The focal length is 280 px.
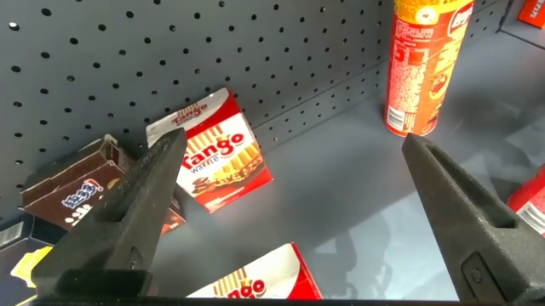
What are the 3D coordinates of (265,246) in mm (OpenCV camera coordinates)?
(-7, 108, 335)

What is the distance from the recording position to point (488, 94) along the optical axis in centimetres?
38.6

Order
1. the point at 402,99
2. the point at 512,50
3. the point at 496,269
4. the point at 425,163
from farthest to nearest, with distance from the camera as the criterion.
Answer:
the point at 512,50 → the point at 402,99 → the point at 425,163 → the point at 496,269

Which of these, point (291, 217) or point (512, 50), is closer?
point (291, 217)

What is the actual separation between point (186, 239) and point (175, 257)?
1.00 inches

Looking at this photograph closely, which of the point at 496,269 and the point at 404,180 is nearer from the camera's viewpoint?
the point at 496,269

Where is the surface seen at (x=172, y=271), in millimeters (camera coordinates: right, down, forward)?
(-122, 144, 345)

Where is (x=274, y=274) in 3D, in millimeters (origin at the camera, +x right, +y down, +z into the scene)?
(2, 73, 170)

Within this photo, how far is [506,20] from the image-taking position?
1.453 feet

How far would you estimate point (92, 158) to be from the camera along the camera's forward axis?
0.263 m

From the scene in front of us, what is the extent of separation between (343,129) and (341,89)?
5.7 centimetres

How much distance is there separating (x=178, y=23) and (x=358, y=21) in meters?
0.206

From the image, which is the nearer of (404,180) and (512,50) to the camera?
(404,180)

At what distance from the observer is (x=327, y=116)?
41.8cm

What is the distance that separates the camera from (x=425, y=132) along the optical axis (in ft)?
1.198

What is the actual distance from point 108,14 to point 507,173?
17.12 inches

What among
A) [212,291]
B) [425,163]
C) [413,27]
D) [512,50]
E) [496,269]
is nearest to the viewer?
[496,269]

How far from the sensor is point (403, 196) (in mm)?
331

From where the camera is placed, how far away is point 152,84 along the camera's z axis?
0.919ft

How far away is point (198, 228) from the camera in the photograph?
0.372 meters

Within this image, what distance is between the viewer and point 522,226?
0.072m

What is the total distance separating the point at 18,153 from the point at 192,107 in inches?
6.66
